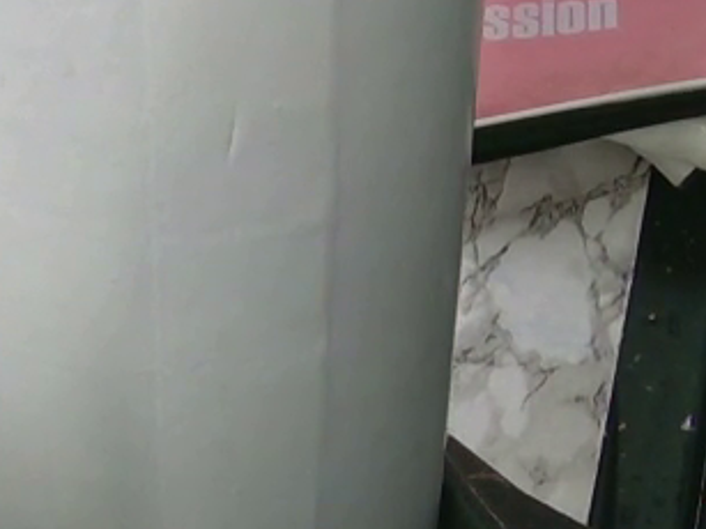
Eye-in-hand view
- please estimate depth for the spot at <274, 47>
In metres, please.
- about 0.073 metres
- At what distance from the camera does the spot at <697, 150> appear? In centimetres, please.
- about 33.1 centimetres
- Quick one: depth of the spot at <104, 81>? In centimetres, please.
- about 7.2 centimetres
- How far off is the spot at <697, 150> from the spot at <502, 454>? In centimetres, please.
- about 12.7 centimetres
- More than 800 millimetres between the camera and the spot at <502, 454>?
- nope
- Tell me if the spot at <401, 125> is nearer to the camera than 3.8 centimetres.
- nope
